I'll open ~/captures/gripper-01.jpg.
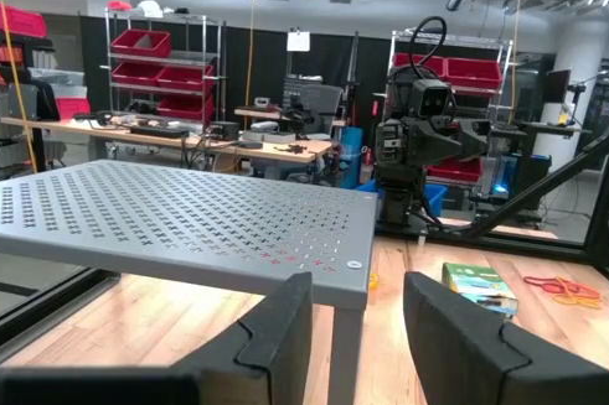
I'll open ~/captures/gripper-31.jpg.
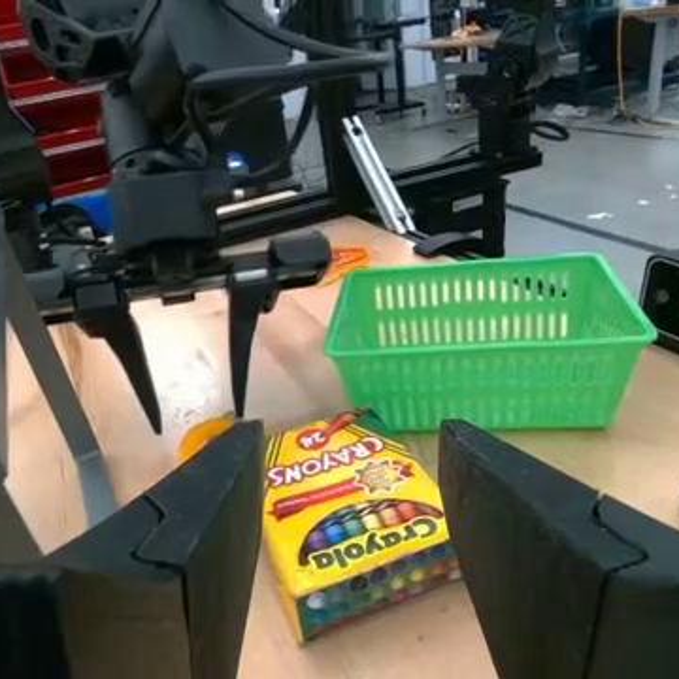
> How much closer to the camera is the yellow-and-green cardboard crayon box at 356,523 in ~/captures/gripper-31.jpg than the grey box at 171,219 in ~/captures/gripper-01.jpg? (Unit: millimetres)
52 millimetres.
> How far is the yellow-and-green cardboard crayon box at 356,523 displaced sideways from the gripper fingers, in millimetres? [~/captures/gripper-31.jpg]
Right 12 millimetres.
